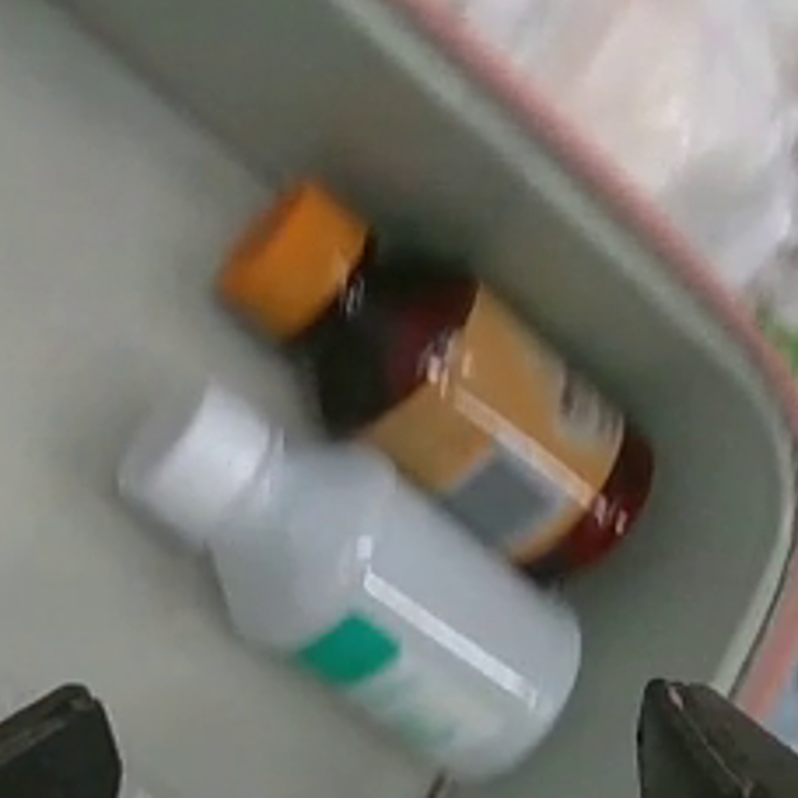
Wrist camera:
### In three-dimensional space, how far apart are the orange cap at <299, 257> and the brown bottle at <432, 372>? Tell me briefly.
About 3.5 centimeters, straight-line.

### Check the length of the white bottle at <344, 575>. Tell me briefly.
close to 10.3 centimeters

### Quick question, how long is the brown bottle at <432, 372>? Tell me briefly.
10.1 centimeters.

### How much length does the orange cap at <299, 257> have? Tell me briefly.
Around 2.9 centimeters, longest side.

